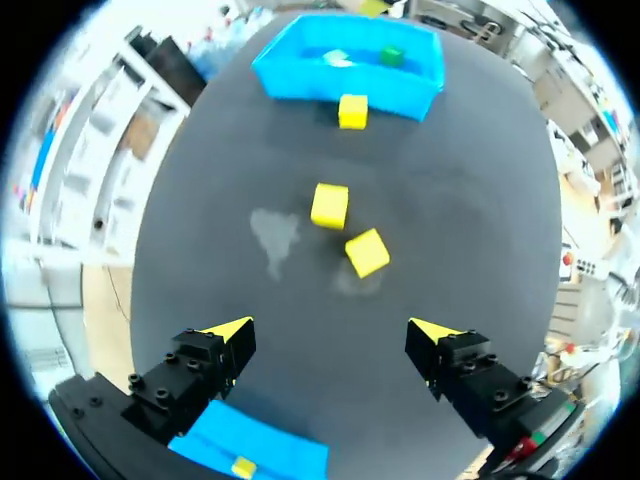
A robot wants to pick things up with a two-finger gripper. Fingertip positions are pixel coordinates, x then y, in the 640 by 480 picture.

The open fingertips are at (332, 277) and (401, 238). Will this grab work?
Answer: Yes

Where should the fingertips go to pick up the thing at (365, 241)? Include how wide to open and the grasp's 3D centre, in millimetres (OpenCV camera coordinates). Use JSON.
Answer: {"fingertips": [[341, 267], [388, 241]], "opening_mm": 54, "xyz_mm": [35, 10, 206]}

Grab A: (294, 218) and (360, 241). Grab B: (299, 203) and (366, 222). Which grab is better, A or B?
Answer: B

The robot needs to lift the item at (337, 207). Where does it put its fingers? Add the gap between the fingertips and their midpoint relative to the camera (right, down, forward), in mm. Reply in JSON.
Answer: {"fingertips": [[307, 206], [357, 214]], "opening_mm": 53, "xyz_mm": [2, -35, 214]}

